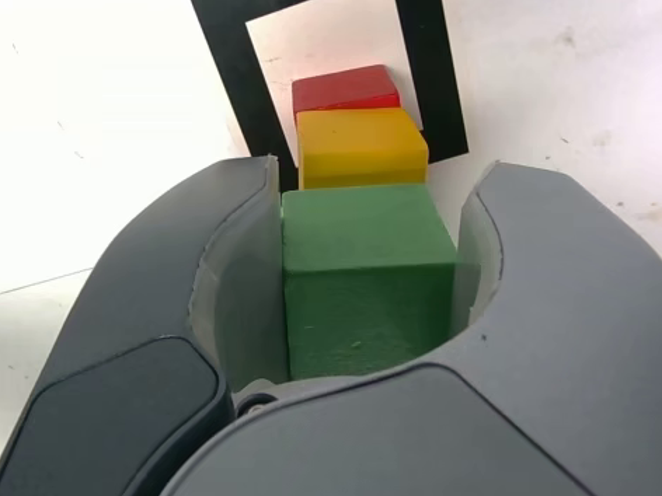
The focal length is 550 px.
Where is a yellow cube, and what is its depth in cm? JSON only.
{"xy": [359, 147], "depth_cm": 17.2}
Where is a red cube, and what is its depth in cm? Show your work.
Position in the image: (345, 90)
Edges: (293, 97), (396, 85)
Size in the image = √((396 − 293)² + (97 − 85)²) = 104 px
Actual size ≈ 4.1 cm
Depth = focal length × actual size / size in the image = 550 × 4.1 / 104 = 21.7 cm
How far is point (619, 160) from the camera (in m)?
0.258
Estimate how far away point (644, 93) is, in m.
0.242
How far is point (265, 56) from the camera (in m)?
0.235
